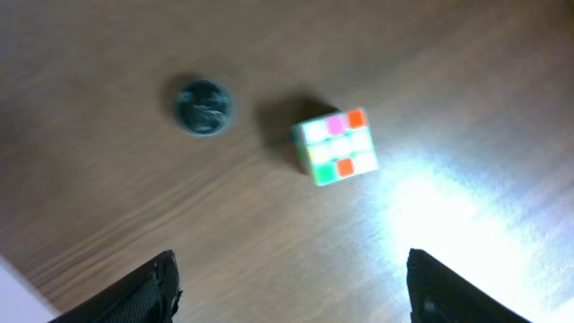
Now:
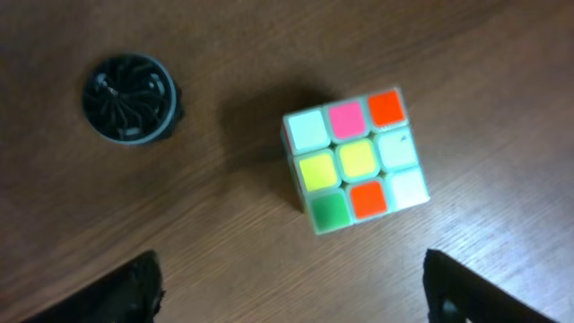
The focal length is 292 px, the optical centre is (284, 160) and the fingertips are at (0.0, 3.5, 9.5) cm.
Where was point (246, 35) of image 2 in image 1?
[269, 63]
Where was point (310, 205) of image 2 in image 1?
[316, 170]
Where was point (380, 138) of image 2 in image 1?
[353, 135]
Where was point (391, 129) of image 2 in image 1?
[358, 130]
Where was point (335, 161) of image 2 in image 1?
[329, 148]
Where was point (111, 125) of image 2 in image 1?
[194, 125]
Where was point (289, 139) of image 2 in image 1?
[302, 136]
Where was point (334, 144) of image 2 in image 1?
[328, 139]
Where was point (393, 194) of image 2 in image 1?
[359, 164]
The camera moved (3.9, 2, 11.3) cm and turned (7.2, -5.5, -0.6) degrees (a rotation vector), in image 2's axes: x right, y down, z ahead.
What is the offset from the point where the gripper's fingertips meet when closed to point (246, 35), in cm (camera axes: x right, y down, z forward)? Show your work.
In image 1: (269, 63)
Lens distortion: small
With the camera's turn undone = (269, 63) rotated by (-7.2, 5.5, 0.6) degrees = (298, 102)
Shift in y = 102 − 35 = 67 px
Pixels from centre = 102 − 160 = -58 px
Depth = (focal length × move down − pixels from centre × move ahead) ÷ shift = (292 × 2 − (-58) × 11.3) ÷ 67 = (584 − (-655.4)) ÷ 67 = 1239.4 ÷ 67 = 18.5 cm
Right of the camera = (x − centre x) × depth ÷ focal length = (246 − 284) × 18.5 ÷ 292 = -2.4 cm
Down from the camera = (y − centre y) × depth ÷ focal length = (35 − 160) × 18.5 ÷ 292 = -7.9 cm
From the fingertips = (right, down, depth) − fingertips = (-2.4, -7.9, 18.5) − (0.0, 3.5, 9.5) = (-2.4, -11.4, 9.0) cm
Between the fingers? no
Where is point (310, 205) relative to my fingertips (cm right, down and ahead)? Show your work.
In image 1: (316, 170)
Lens distortion: small
With the camera's turn undone = (316, 170) rotated by (-7.2, 5.5, 0.6) degrees = (345, 208)
Shift in x = 345 − 310 = 35 px
Pixels from centre = 345 − 284 = 61 px
Depth = (focal length × move right − pixels from centre × move ahead) ÷ shift = (292 × 3.9 − 61 × 11.3) ÷ 35 = (1138.8 − 689.3) ÷ 35 = 449.5 ÷ 35 = 12.8 cm
Right of the camera = (x − centre x) × depth ÷ focal length = (310 − 284) × 12.8 ÷ 292 = 1.1 cm
Down from the camera = (y − centre y) × depth ÷ focal length = (205 − 160) × 12.8 ÷ 292 = 2.0 cm
From the fingertips = (right, down, depth) − fingertips = (1.1, 2.0, 12.8) − (0.0, 3.5, 9.5) = (1.1, -1.5, 3.3) cm
Between the fingers? no
